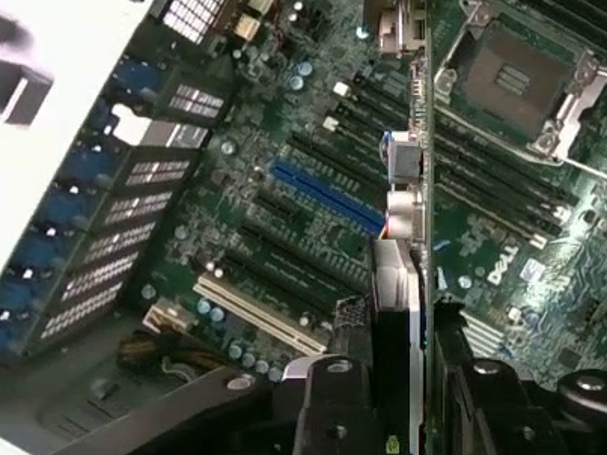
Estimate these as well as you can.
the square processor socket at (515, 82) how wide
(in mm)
Approx. 58mm.
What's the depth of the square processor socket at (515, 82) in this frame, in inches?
Approx. 14.2in.
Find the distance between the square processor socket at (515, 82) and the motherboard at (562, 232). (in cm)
Approx. 9.6cm.
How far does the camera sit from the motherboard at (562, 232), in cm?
Approx. 36.1cm.
